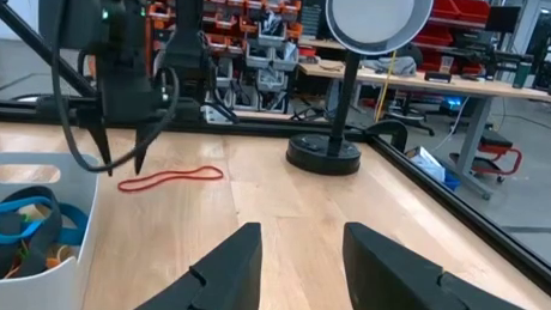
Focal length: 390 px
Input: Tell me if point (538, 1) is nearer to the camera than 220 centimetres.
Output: no
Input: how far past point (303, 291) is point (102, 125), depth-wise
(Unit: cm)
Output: 9.3
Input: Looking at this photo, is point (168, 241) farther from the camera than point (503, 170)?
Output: no
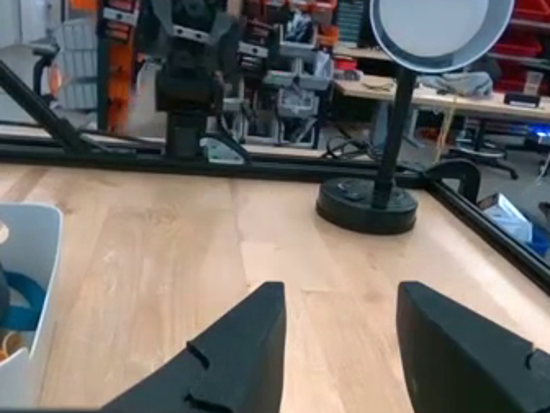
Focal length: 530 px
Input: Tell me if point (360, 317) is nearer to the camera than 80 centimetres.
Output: yes
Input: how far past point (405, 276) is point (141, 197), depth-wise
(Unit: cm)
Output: 11.8
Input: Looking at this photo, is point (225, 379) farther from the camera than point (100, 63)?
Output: no
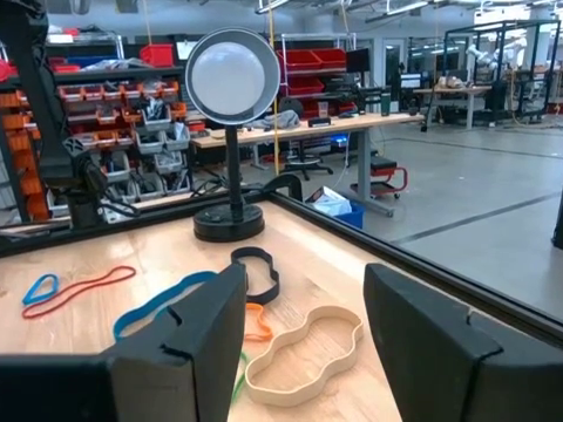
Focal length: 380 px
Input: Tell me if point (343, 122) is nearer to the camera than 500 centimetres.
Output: yes
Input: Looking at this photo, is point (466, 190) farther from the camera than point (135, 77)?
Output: yes
